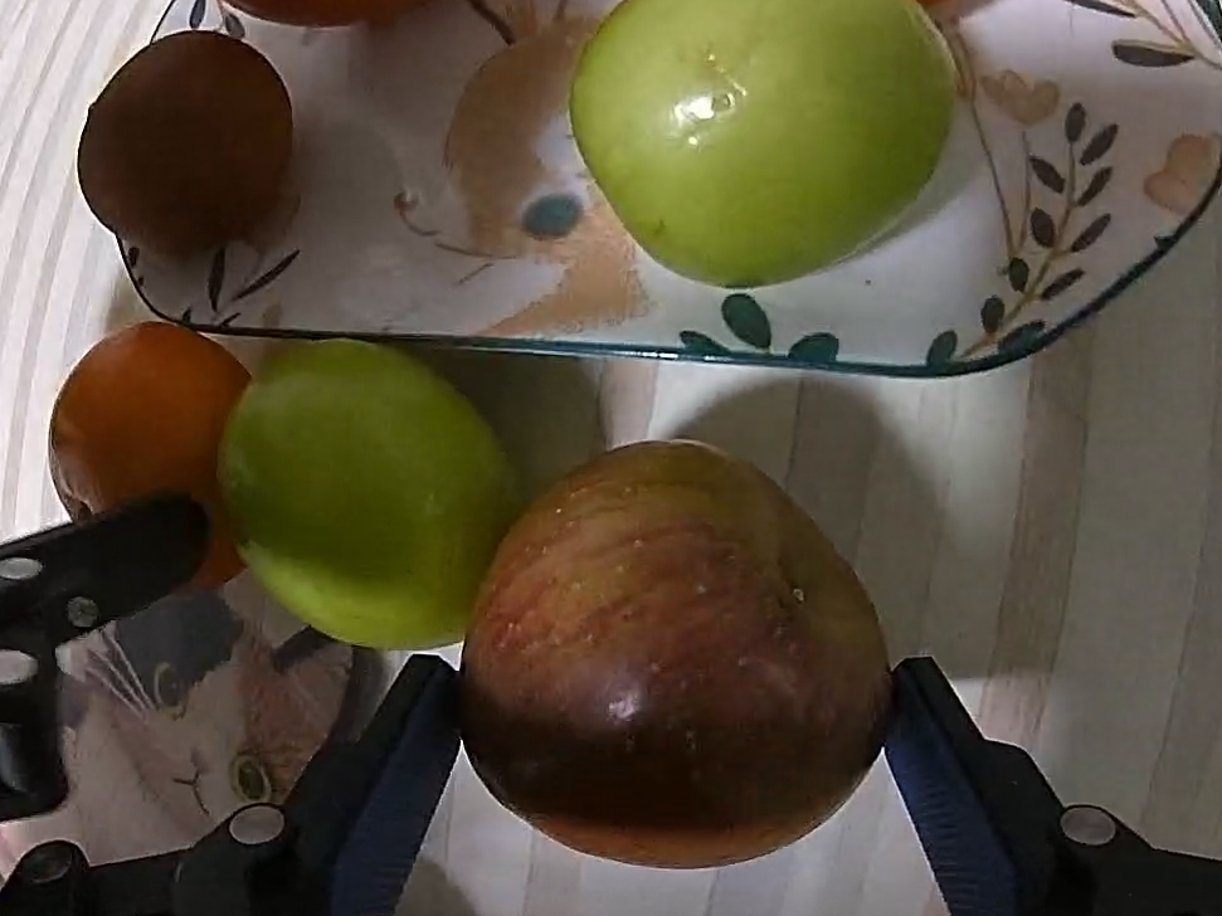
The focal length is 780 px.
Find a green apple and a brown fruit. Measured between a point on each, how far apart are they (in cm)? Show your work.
Green apple: pixel (762, 105), depth ≈ 9.3 cm
Brown fruit: pixel (677, 672), depth ≈ 8.6 cm
Offset in the image plane ≈ 7.1 cm
Depth offset = 9.3 − 8.6 = 0.7 cm
Distance = √(offset in the image plane² + depth offset²) = √(7.1² + 0.7²) = 7.1 cm
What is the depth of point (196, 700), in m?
0.18
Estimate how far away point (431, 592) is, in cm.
12.1
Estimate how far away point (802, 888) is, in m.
0.14
